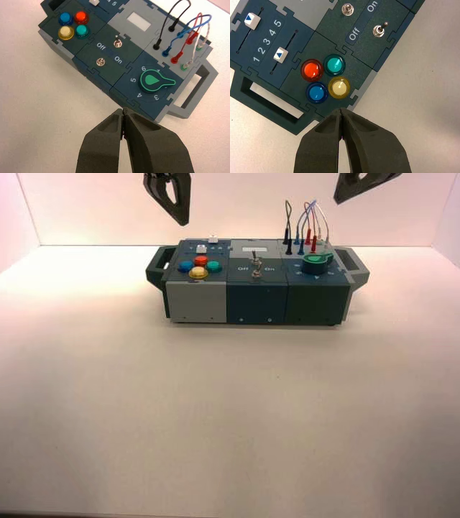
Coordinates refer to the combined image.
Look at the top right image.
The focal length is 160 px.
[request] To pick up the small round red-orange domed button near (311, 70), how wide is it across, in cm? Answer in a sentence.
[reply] Width-wise, the small round red-orange domed button near (311, 70) comes in at 3.2 cm.
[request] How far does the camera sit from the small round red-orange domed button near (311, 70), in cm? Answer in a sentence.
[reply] Relative to the camera, the small round red-orange domed button near (311, 70) sits at a depth of 22.0 cm.
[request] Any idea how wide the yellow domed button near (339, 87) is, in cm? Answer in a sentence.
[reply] The true width of the yellow domed button near (339, 87) is 3.2 cm.
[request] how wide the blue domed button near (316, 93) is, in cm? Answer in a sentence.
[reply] The physical width of the blue domed button near (316, 93) comes out to 3.1 cm.
